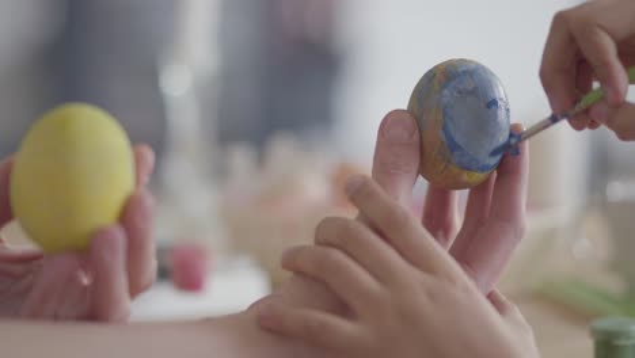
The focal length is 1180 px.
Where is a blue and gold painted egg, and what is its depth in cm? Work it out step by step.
Position in the image: (460, 122)
Edges: (457, 189), (462, 58)
Size in pixels = √((462 − 457)² + (189 − 58)²) = 131 px
Physical size ≈ 5.7 cm
Distance from the camera = focal length × physical size ÷ size in pixels = 1180 × 5.7 ÷ 131 = 51.3 cm
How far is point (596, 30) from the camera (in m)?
0.551
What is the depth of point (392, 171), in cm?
50.3
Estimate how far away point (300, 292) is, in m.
0.490
